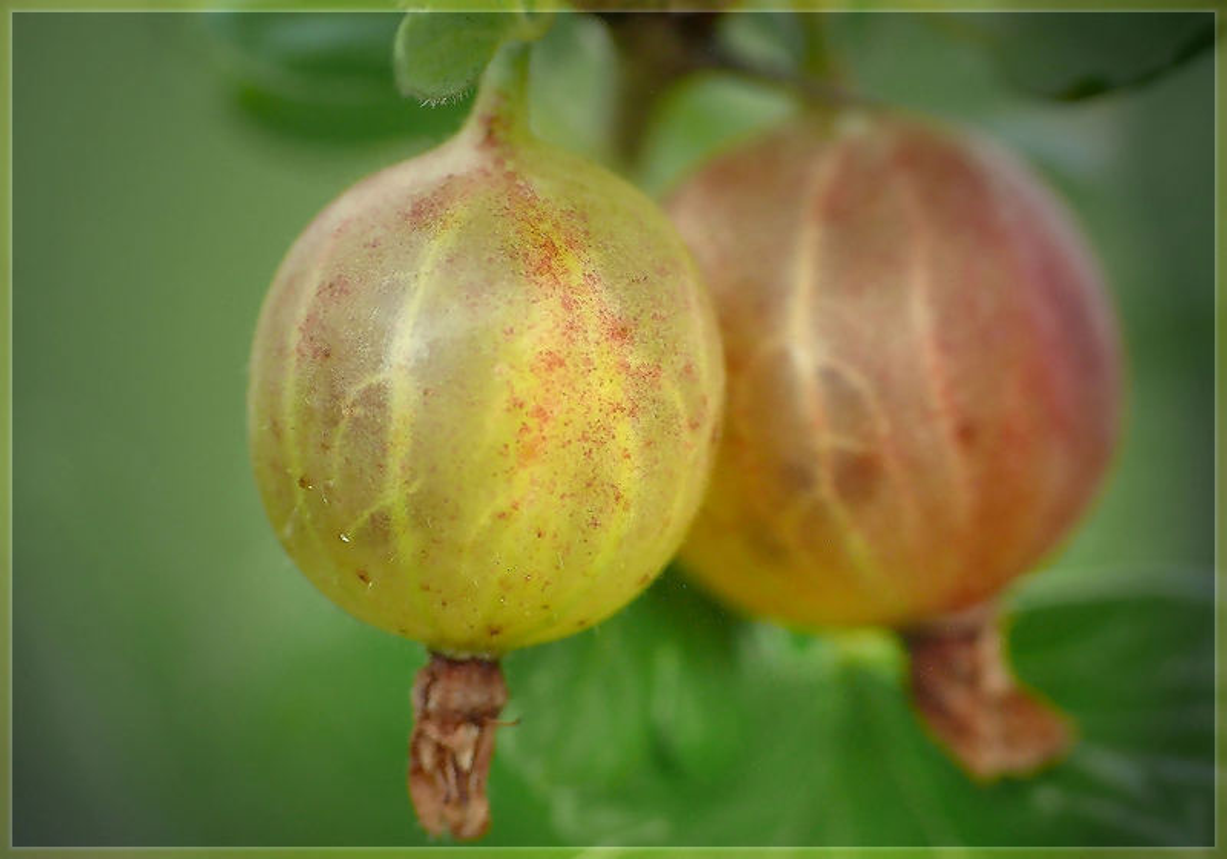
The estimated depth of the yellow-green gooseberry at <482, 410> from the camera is 78 millimeters.
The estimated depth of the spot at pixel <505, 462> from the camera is 79 millimeters.
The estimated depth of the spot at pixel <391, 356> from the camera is 79 millimeters.
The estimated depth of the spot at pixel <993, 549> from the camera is 101 millimeters.
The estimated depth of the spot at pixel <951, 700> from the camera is 108 millimeters.
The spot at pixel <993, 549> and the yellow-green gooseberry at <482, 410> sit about 33 millimeters from each other.
